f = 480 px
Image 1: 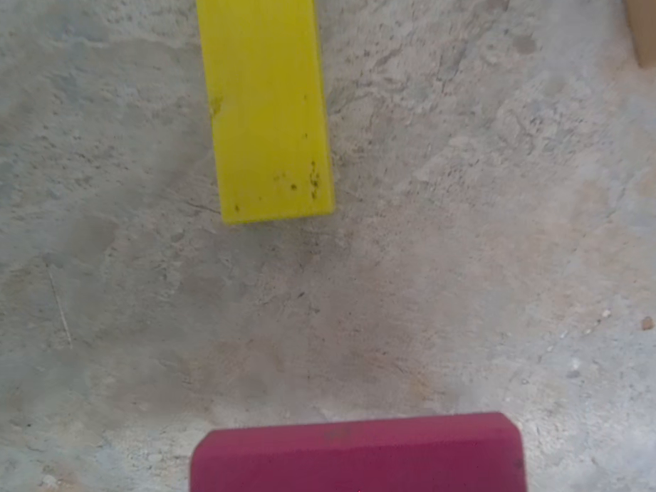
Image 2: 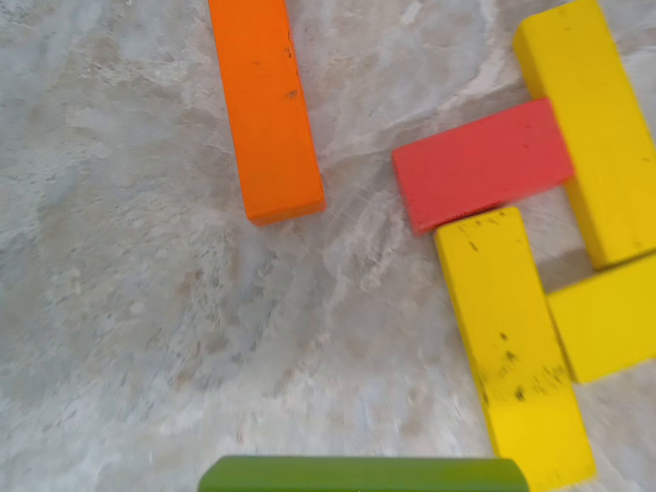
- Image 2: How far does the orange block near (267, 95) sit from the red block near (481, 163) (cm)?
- 8.0 cm
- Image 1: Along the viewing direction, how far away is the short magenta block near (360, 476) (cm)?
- 8.0 cm
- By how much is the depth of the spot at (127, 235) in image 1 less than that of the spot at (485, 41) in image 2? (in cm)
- 4.2 cm
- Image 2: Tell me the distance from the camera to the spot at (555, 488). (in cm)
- 15.4 cm
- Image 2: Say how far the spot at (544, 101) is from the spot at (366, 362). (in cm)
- 10.6 cm
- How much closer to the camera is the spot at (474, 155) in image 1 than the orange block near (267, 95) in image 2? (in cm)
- 5.3 cm
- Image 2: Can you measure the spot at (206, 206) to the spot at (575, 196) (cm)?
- 13.4 cm
